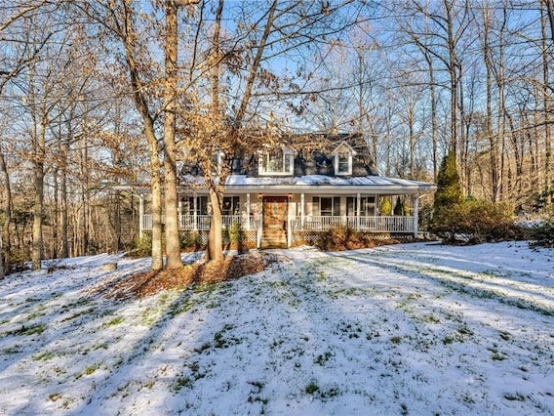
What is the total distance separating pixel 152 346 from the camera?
3678 millimetres

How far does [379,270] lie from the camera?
275 inches

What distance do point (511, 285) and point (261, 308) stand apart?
4.66 m

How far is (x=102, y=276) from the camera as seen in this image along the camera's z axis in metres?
7.99

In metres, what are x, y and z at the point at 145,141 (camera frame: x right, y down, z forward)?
(-3.68, -1.88, 7.86)

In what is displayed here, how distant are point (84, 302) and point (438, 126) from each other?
83.7ft

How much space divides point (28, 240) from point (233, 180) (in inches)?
854

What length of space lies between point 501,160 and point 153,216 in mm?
21245

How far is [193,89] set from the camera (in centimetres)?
539

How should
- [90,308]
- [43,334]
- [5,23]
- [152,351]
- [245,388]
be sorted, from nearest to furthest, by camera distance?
[245,388] < [152,351] < [43,334] < [90,308] < [5,23]

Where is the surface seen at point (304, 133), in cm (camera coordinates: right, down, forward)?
(69, -185, 698)

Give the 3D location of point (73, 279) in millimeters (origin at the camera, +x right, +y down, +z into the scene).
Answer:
(-5687, 2003, 7820)

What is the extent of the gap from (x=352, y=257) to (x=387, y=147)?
834 inches

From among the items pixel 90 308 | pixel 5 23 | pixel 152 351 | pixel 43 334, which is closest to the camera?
pixel 152 351

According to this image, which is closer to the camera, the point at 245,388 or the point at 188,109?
the point at 245,388

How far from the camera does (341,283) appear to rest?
19.8 feet

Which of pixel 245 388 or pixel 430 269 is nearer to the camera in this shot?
pixel 245 388

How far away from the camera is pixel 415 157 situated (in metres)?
29.6

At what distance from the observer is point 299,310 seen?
4.64 m

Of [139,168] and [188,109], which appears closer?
[188,109]

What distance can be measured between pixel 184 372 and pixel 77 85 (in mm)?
10450

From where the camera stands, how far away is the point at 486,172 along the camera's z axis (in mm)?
27096

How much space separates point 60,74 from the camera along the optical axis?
28.0 feet
